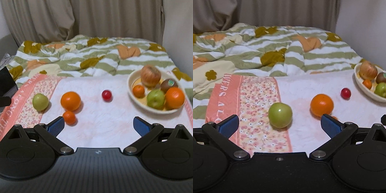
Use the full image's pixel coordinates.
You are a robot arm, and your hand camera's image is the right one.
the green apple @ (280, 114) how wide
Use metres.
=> 0.053 m.
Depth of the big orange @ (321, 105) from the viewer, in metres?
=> 0.294 m.
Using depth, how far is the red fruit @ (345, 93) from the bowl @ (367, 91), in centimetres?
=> 8.0 cm.
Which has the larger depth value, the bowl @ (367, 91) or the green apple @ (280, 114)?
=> The bowl.
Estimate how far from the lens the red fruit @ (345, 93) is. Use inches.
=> 13.9 in.
